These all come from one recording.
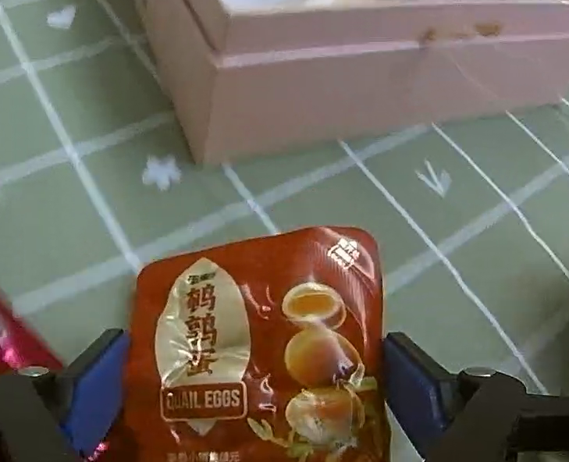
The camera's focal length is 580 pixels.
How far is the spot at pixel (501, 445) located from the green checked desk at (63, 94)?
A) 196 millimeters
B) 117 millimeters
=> A
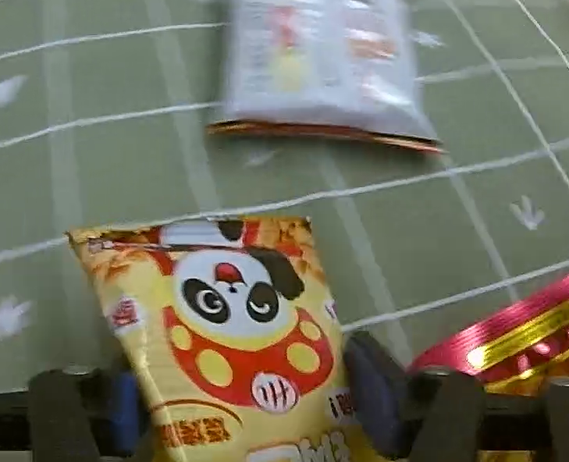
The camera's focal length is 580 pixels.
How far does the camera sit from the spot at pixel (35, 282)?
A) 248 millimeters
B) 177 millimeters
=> B
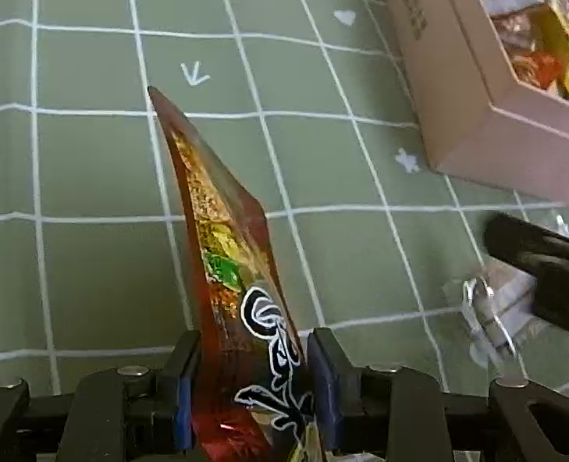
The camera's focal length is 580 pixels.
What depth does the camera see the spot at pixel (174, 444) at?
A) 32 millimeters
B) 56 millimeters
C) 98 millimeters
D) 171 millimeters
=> C
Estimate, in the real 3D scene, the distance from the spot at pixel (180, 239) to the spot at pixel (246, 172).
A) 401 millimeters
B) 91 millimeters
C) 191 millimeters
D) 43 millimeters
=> D
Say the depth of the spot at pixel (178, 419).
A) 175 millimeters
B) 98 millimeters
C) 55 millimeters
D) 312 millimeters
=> B
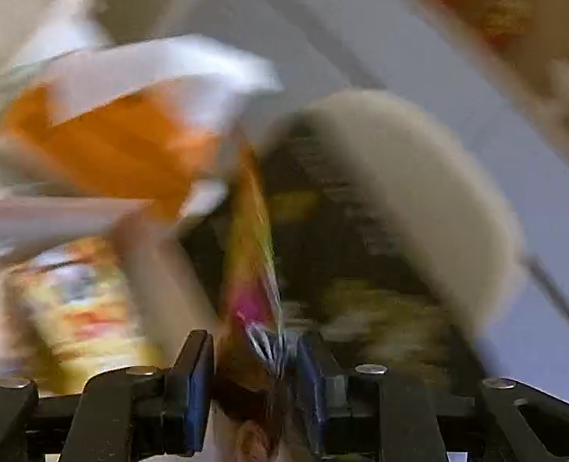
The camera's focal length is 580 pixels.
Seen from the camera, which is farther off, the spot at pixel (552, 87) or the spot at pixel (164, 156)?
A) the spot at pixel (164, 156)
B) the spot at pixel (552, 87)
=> B
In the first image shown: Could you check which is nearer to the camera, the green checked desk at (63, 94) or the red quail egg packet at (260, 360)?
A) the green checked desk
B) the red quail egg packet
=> B
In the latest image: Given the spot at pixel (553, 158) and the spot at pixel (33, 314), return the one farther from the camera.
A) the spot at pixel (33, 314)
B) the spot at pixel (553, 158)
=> B
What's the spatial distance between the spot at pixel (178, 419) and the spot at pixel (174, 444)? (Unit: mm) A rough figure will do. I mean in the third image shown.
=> 5 millimeters
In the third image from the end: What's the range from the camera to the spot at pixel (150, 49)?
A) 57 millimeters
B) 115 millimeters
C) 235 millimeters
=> C
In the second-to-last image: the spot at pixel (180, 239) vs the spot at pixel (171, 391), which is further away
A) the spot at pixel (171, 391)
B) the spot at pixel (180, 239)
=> B
